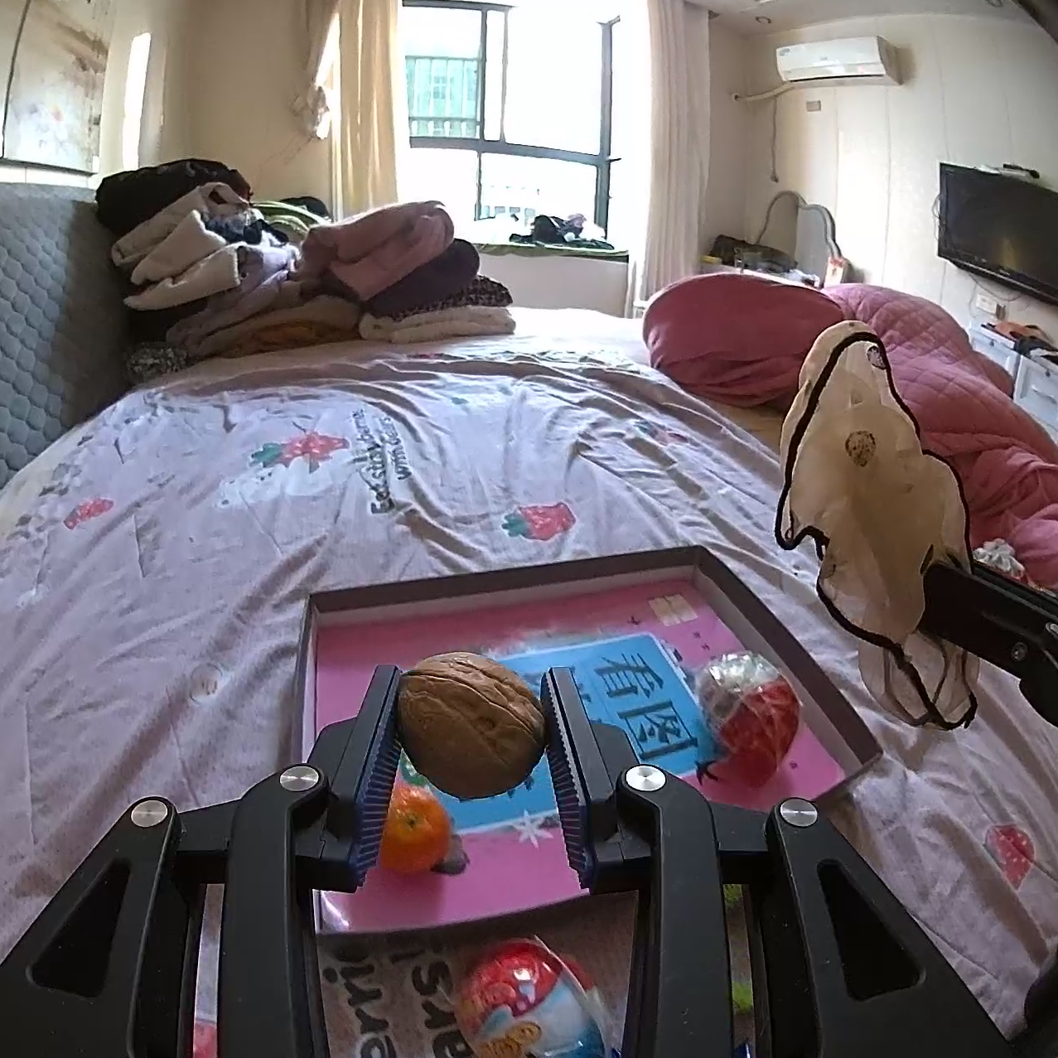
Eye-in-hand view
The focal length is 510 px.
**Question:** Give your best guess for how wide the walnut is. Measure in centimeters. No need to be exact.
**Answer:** ~3 centimetres

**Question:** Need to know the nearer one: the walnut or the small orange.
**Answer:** the walnut

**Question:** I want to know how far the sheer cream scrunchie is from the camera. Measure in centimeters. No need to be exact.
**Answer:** ~9 centimetres

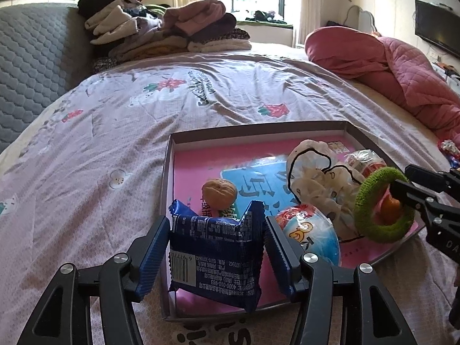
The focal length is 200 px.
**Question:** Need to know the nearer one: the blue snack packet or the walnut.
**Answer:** the blue snack packet

